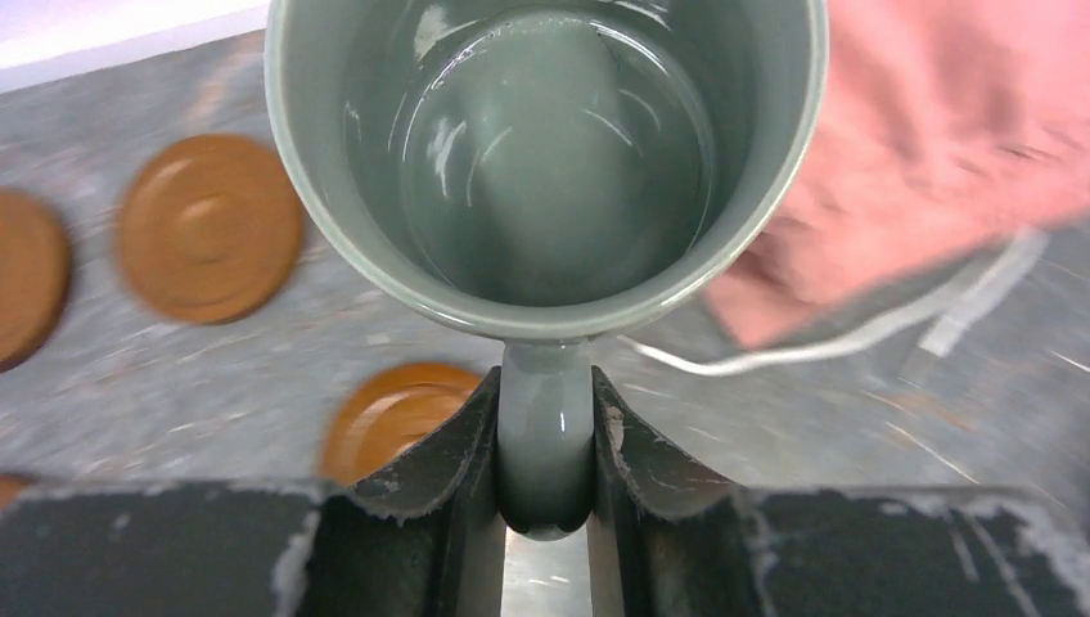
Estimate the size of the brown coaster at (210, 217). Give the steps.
True span ≈ 10.7 cm
Edge pixels: (210, 135), (210, 321)
Span in the image = 321 − 135 = 186 px
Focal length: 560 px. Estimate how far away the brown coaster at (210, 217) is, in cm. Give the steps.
Depth = focal length × true span ÷ span in the image = 560 × 10.7 ÷ 186 = 32.2 cm
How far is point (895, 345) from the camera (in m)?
0.28
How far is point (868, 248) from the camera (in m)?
0.23
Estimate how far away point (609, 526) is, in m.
0.09
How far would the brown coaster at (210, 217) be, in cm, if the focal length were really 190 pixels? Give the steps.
Depth = focal length × true span ÷ span in the image = 190 × 10.7 ÷ 186 = 10.9 cm
